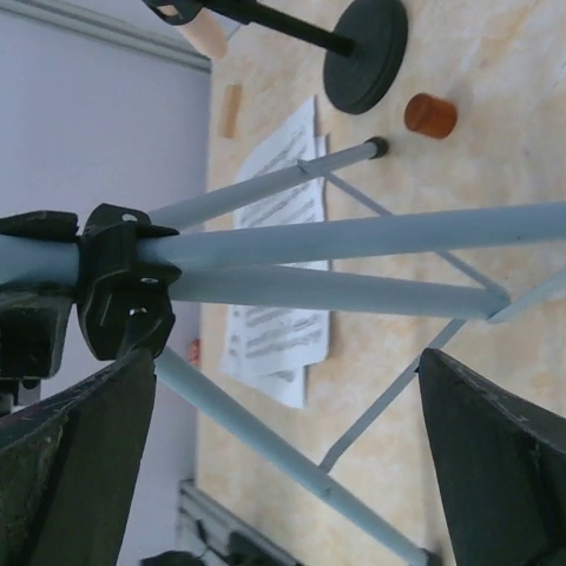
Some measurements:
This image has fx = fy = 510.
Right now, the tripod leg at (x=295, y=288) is 8.1cm from the gripper tips.
